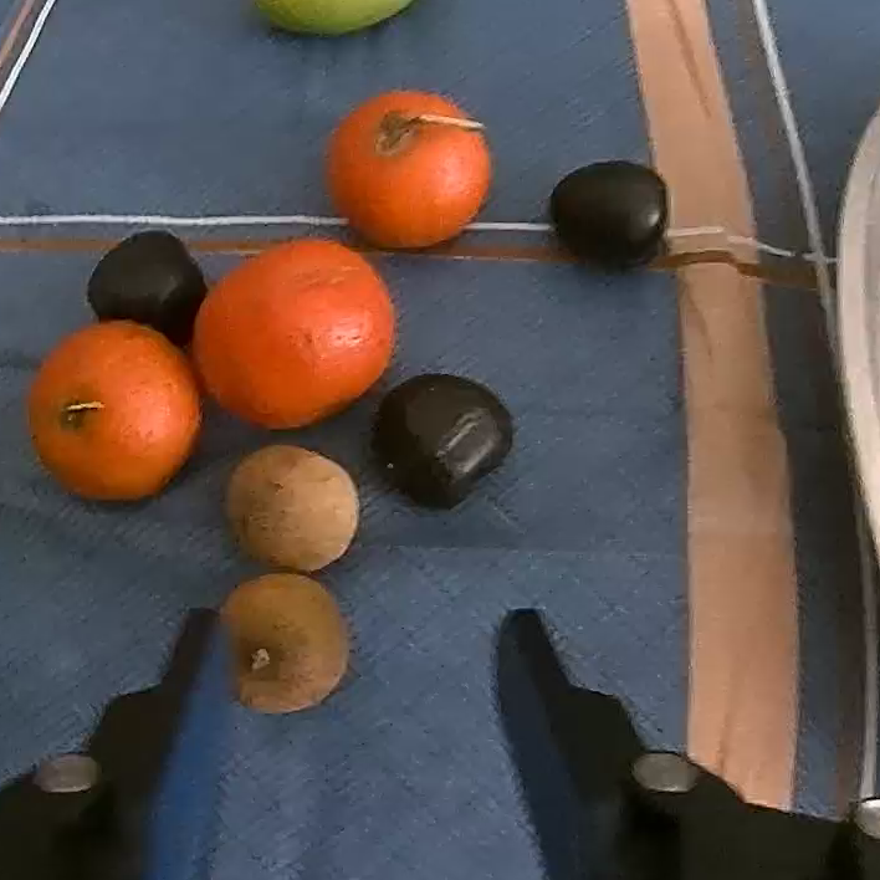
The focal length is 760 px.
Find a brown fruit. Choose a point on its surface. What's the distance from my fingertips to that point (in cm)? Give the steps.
Where the fingertips would meet: pixel (362, 643), depth ≈ 12.9 cm
Brown fruit: pixel (286, 640), depth ≈ 13.1 cm
Ahead = object depth - fingertip depth = 13.1 - 12.9 = 0.2 cm
Right of the fingertips ≈ -1.3 cm
Down from the fingertips ≈ 0.0 cm
Straight-line distance = √(ahead² + right² + down²) = √(0.2² + (-1.3)² + 0.0²) = 1.3 cm
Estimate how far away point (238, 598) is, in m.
0.137
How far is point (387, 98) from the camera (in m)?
0.158
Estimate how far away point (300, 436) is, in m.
0.160
